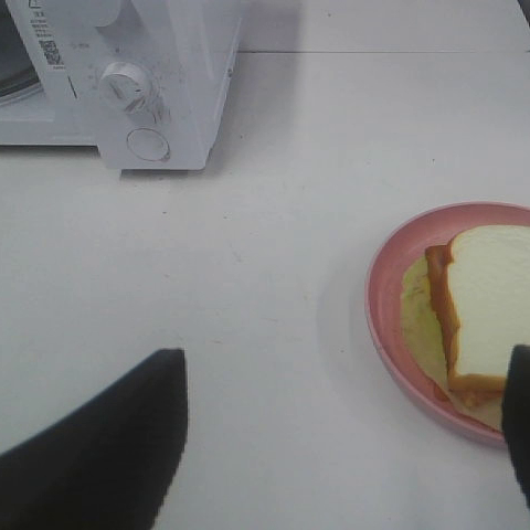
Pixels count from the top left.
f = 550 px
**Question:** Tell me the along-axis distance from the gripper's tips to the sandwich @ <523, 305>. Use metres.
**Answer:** Around 0.226 m to go.

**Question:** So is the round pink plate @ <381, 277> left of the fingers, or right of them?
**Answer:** Going by the photo, right.

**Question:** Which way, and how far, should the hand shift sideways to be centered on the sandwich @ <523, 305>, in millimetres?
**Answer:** About 123 mm to the right.

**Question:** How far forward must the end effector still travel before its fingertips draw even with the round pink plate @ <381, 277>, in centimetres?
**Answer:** 28.5 cm along the approach axis.

